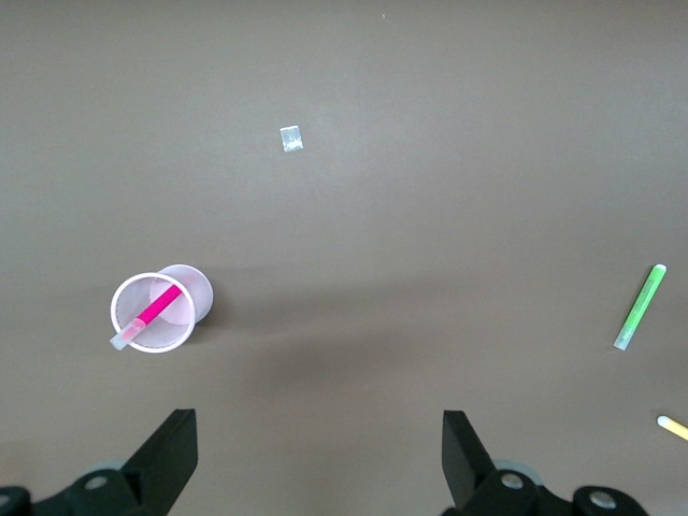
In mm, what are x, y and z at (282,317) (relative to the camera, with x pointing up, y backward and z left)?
(-74, -559, 87)

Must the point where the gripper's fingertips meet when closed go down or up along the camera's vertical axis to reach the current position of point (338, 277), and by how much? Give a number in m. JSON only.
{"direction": "up", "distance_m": 0.042}

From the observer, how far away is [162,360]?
1.829 ft

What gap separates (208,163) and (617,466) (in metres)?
0.732

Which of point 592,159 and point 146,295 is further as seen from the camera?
point 592,159

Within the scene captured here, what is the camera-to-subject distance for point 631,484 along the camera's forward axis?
0.628m

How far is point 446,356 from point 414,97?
13.77 inches

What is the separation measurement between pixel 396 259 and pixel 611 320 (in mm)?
324

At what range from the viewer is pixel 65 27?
49.3 centimetres

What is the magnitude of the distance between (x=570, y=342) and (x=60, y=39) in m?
0.768

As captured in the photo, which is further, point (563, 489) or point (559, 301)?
point (563, 489)

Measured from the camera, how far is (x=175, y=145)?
1.706 ft

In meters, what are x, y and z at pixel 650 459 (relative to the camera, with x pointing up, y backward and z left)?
(-0.297, -0.624, -0.458)

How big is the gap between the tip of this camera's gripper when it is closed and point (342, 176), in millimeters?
412

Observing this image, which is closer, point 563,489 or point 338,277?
point 338,277

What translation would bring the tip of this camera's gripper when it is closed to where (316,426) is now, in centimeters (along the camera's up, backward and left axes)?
(-16.8, -42.0, 3.3)

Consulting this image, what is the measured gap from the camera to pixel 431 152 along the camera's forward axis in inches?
21.29

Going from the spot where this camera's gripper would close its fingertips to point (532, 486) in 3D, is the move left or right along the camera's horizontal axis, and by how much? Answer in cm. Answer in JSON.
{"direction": "right", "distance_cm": 5.6}

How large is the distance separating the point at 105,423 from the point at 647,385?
77.4 cm

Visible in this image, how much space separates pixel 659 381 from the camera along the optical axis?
0.607 metres

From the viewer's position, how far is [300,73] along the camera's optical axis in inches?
20.37

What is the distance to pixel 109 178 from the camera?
0.521m

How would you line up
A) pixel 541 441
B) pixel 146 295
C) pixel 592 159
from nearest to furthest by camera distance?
1. pixel 146 295
2. pixel 592 159
3. pixel 541 441

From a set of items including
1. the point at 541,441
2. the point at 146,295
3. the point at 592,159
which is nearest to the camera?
the point at 146,295

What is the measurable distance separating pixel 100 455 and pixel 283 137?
0.500 meters

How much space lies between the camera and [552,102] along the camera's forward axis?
1.776 feet

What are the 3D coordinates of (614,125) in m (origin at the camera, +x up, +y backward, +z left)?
(0.183, -0.550, -0.356)
